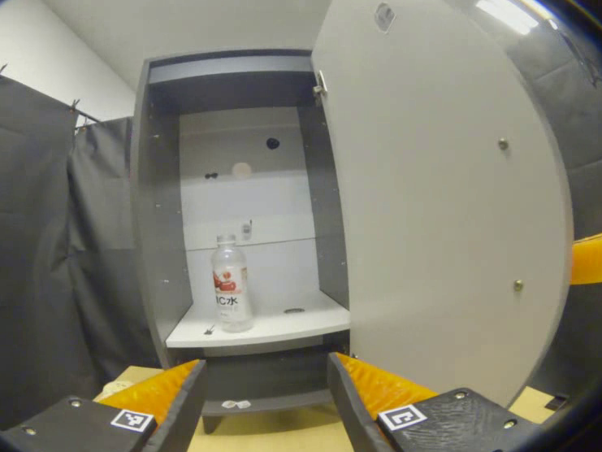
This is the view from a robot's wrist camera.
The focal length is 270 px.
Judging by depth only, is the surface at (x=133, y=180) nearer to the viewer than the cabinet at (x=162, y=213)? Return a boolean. True
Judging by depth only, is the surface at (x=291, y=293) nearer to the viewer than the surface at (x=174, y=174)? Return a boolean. False
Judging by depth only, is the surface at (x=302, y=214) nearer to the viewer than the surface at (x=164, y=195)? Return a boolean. False
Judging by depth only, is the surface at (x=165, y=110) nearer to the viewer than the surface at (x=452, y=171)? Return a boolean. False
